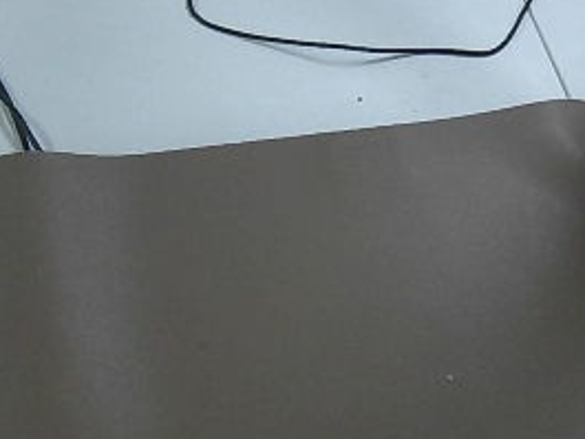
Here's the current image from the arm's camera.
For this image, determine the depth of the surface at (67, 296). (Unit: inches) 19.4
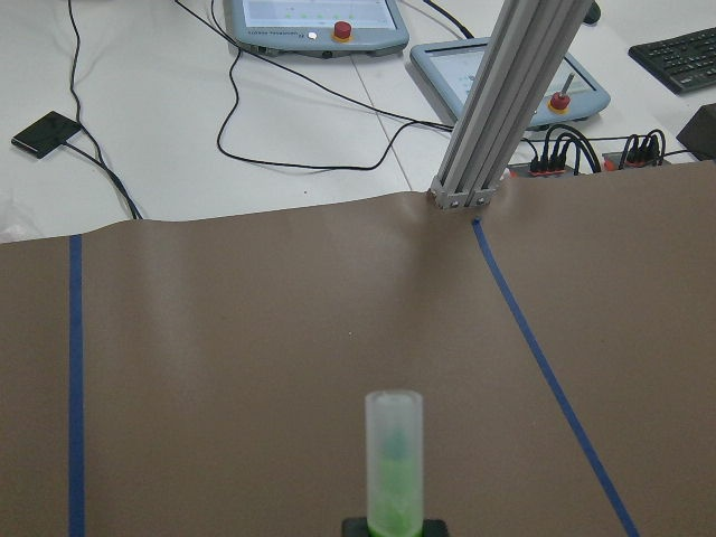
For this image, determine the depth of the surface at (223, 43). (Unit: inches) 34.2
